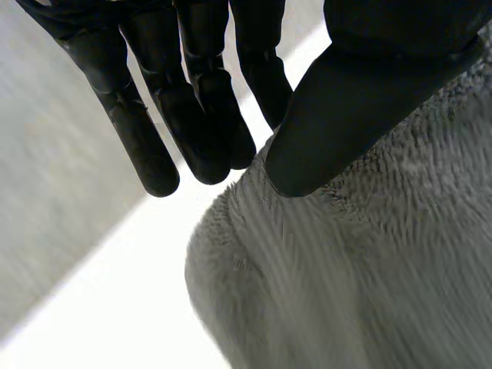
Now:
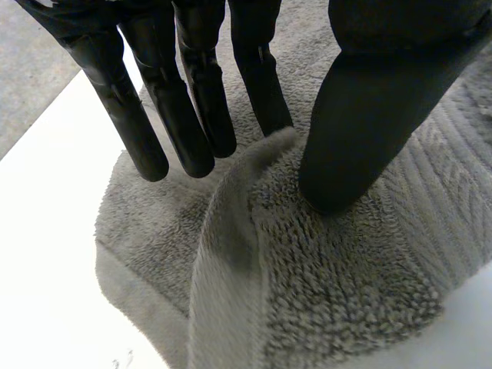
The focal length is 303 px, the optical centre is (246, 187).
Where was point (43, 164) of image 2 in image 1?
[104, 325]
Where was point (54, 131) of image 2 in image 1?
[117, 276]
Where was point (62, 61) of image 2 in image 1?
[130, 189]
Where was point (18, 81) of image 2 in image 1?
[88, 209]
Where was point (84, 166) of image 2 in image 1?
[157, 357]
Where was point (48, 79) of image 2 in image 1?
[115, 206]
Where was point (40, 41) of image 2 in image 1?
[114, 173]
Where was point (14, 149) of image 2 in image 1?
[70, 278]
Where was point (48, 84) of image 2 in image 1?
[113, 210]
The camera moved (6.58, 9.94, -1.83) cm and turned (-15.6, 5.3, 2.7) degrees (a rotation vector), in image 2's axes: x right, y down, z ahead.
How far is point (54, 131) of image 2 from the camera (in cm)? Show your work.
Same point in image 1: (117, 276)
Lens distortion: small
Corrected for the turn = (117, 276) rotated by (15.6, -5.3, -2.7) degrees = (92, 200)
Parallax in y = 200 − 131 = 69 px
Pixels from centre = 200 − 187 = 13 px
Depth = (focal length × move down − pixels from centre × move ahead) ÷ parallax = (303 × 9.94 − 13 × (-1.83)) ÷ 69 = (3011.82 − (-23.79)) ÷ 69 = 3035.61 ÷ 69 = 44.0 cm
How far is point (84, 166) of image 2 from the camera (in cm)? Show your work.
Same point in image 1: (157, 357)
Lens distortion: small
Corrected for the turn = (157, 357) rotated by (15.6, -5.3, -2.7) degrees = (143, 268)
Parallax in y = 268 − 166 = 102 px
Pixels from centre = 268 − 187 = 81 px
Depth = (focal length × move down − pixels from centre × move ahead) ÷ parallax = (303 × 9.94 − 81 × (-1.83)) ÷ 102 = (3011.82 − (-148.23)) ÷ 102 = 3160.05 ÷ 102 = 31.0 cm
